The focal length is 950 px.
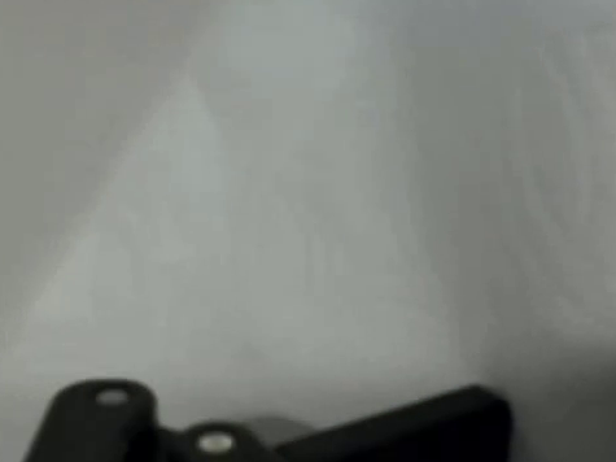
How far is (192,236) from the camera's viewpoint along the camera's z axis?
193 millimetres

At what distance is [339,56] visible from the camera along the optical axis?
0.182 meters

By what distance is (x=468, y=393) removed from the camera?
14.5cm

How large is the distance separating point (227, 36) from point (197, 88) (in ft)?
0.039

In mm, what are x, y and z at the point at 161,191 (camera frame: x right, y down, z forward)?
(-30, -8, 195)

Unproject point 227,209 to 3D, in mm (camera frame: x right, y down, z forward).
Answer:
(-16, -4, 190)

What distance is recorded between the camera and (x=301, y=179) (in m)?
0.185

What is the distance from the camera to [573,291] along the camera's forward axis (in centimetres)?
14.4

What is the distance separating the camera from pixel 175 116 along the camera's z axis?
194 millimetres

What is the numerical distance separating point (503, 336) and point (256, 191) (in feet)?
0.201

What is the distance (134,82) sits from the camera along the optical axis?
192 mm

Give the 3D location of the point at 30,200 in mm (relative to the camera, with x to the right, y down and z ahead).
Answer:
(-57, -6, 195)

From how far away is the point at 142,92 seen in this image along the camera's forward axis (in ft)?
0.632

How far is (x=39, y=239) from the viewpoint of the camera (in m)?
0.198
